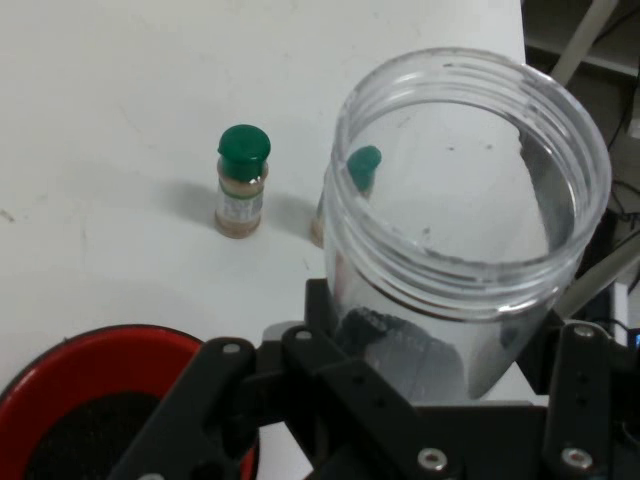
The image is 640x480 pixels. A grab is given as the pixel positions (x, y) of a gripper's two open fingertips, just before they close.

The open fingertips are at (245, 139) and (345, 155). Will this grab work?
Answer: No

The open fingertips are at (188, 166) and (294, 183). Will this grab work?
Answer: Yes

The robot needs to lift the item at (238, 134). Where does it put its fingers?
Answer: [[203, 164], [281, 174]]

